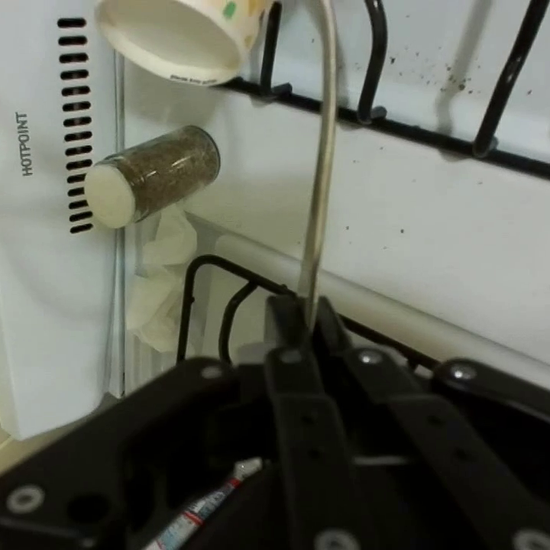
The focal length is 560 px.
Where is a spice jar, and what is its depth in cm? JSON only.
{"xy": [160, 172], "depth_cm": 33.1}
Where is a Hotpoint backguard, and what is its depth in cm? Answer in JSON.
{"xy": [30, 244], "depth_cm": 41.5}
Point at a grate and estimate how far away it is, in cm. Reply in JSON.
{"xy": [426, 137], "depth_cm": 29.7}
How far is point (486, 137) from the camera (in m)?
0.26
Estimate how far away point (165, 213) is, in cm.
41.4
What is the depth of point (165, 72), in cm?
23.5
